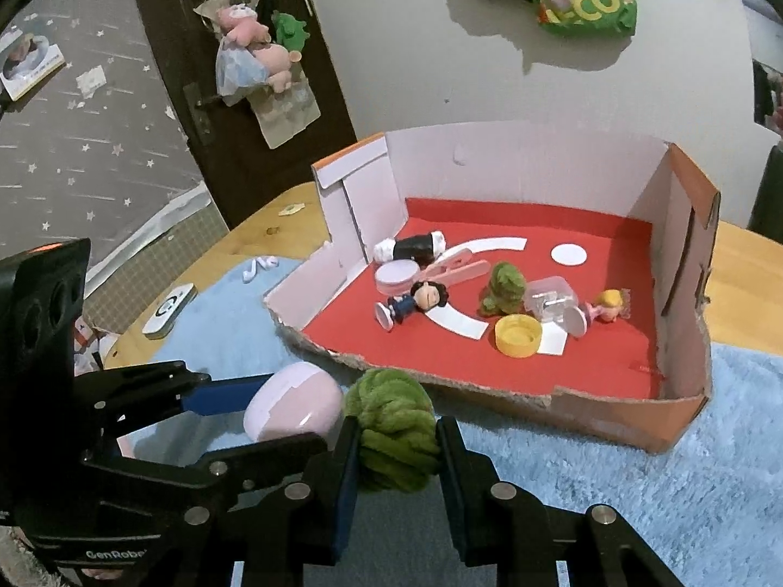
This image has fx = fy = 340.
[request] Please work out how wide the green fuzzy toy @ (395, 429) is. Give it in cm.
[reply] I'd estimate 2.6 cm.
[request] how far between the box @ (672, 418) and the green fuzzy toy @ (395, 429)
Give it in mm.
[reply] It comes to 121 mm.
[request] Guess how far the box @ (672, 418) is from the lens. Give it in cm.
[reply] The camera is 10.7 cm from the box @ (672, 418).
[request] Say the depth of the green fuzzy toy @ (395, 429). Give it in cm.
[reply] It's 10.8 cm away.
